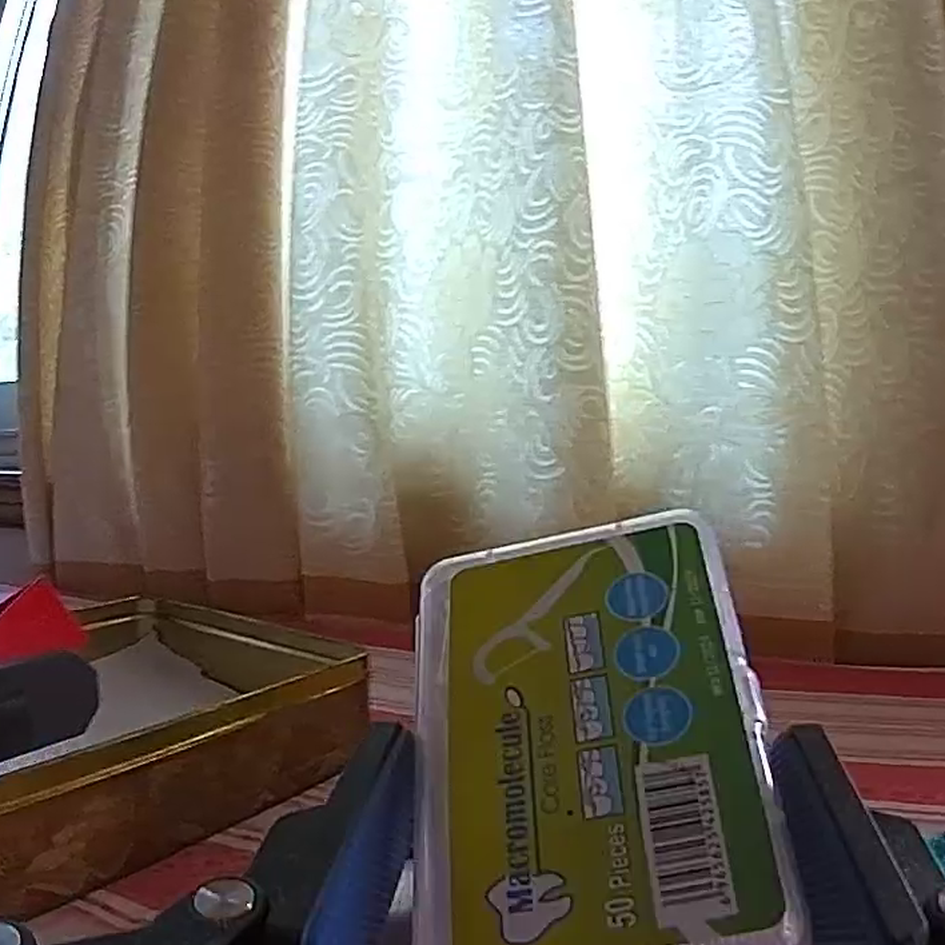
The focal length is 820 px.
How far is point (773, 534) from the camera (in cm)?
56.1
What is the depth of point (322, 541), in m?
0.608
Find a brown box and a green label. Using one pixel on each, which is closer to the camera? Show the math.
Brown box: at (58, 829), depth ≈ 21.9 cm
Green label: at (606, 810), depth ≈ 10.3 cm
Compare the depths: 10.3 < 21.9
Answer: green label
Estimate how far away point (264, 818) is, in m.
0.305
